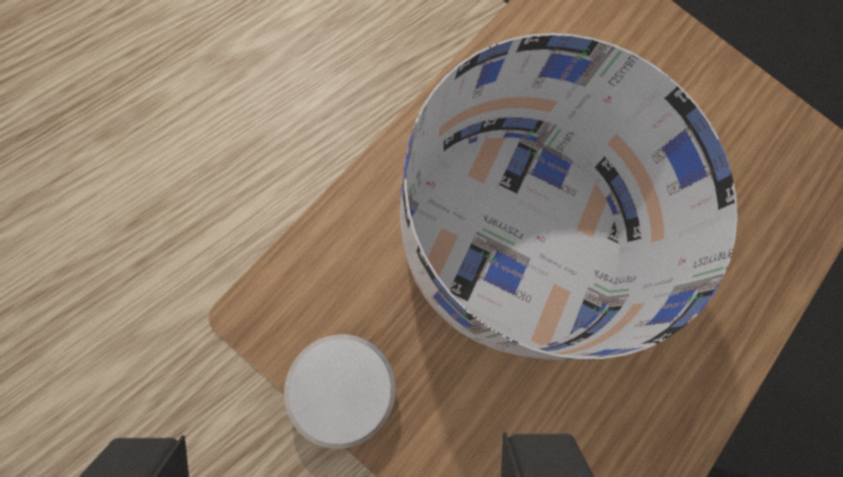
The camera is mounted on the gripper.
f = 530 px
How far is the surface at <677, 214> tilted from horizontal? ~86 deg
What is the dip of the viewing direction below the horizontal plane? ~74 deg
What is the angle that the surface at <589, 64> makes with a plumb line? ~1 deg
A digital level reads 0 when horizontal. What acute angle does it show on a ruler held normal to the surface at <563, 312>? ~90 deg
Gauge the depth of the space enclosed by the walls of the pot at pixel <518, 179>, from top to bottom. ~14.3 centimeters
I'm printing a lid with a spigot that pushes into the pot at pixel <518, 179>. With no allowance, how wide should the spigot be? ~22.2 centimeters
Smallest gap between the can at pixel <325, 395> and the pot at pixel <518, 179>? ~5.4 centimeters
